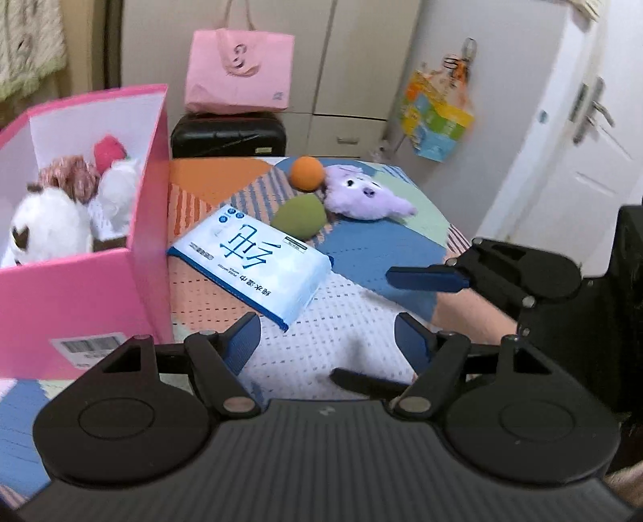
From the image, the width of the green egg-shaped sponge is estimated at 4.4 centimetres.
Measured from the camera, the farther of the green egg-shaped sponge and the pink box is the green egg-shaped sponge.
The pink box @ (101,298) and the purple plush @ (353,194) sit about 25.3 centimetres from each other.
